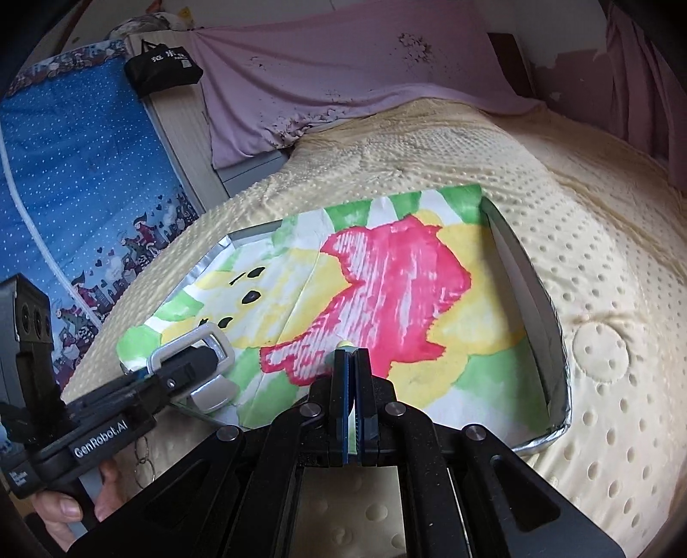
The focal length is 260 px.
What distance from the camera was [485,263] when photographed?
0.201 m

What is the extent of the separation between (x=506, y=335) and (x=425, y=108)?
3.408ft

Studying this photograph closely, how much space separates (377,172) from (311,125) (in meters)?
0.849

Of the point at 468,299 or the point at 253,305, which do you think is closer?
the point at 468,299

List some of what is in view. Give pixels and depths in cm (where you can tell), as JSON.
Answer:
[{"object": "painted sheet", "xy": [387, 279], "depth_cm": 22.5}, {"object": "yellow dotted blanket", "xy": [601, 258]}, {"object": "tray", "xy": [558, 344], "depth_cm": 9.7}, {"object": "bead", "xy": [345, 344]}]

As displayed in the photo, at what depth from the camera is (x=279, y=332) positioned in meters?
0.210

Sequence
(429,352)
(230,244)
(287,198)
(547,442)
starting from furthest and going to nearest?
1. (287,198)
2. (230,244)
3. (429,352)
4. (547,442)

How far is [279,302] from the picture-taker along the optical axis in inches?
9.48

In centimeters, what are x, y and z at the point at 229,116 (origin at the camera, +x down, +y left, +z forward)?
(-95.7, 63.5, 112.3)

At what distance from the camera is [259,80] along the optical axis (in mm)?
1077

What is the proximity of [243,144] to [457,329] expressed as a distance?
1.370 m

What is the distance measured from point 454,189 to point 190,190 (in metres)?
1.312

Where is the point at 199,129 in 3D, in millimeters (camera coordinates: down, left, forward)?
(-896, 816, 1113)

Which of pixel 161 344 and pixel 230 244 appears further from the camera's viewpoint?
pixel 230 244

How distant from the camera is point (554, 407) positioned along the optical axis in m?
0.083

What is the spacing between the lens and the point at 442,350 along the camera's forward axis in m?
0.154

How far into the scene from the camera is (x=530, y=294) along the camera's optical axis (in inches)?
5.44

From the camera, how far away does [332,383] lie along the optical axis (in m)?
0.097
